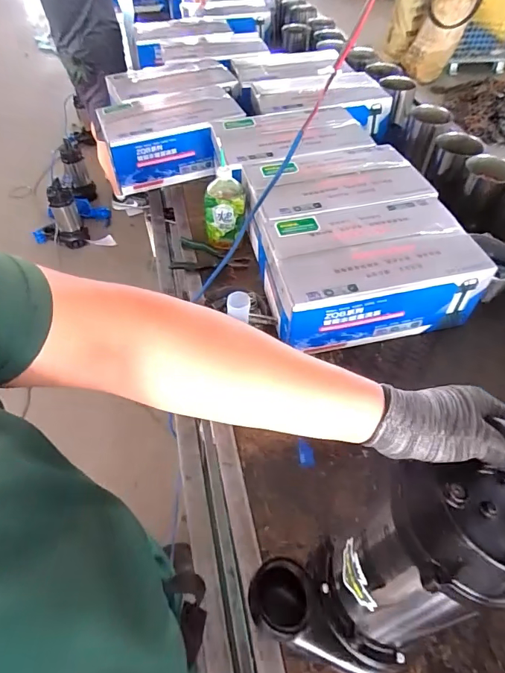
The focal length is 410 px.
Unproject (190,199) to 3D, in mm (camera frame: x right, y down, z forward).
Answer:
(-200, -449, 1266)

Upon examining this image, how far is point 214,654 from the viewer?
60.4 cm

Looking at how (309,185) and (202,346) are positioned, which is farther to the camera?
(309,185)

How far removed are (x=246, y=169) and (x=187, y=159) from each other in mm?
265

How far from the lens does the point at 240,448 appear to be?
2.468 ft

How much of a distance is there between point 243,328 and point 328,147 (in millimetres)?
848

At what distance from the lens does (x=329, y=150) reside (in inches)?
40.55

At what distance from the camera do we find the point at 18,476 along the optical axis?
268mm

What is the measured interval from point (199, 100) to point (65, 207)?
115.2 centimetres

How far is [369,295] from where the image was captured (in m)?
0.746

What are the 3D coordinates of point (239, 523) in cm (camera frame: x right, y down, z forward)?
(-2.2, 28.3, 68.7)

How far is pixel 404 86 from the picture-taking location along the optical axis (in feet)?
4.193

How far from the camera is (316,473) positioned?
0.733 meters

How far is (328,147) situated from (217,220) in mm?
361

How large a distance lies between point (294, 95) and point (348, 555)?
1239 millimetres

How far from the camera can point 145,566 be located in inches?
15.46

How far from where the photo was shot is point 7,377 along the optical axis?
0.291 meters

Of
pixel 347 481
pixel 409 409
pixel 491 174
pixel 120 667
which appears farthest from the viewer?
pixel 491 174

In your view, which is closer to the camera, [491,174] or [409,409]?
[409,409]

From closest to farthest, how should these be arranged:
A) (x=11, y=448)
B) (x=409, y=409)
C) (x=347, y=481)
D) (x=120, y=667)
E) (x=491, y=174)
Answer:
(x=11, y=448)
(x=120, y=667)
(x=409, y=409)
(x=347, y=481)
(x=491, y=174)

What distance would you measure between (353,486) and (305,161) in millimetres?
735

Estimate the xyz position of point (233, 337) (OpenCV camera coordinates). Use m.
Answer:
(-0.018, -0.004, 0.373)

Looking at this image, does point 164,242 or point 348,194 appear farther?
point 164,242
